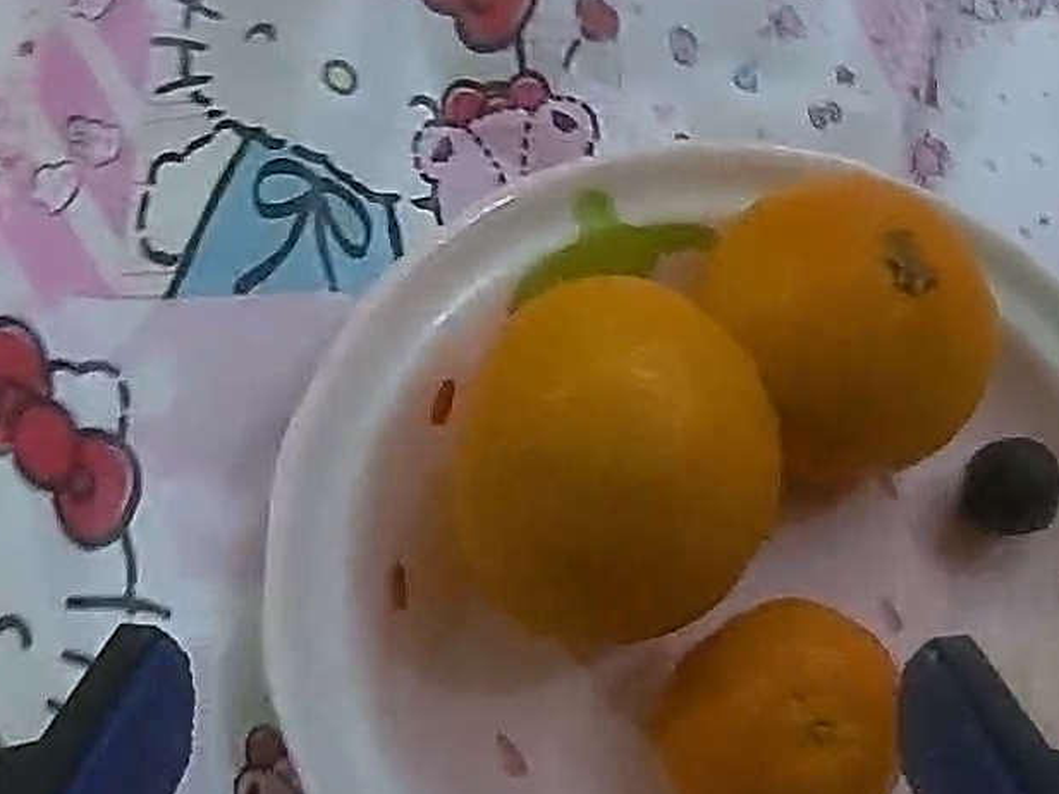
Hey, how wide's the orange near (616,452)? (Unit: millimeters)
Answer: 54
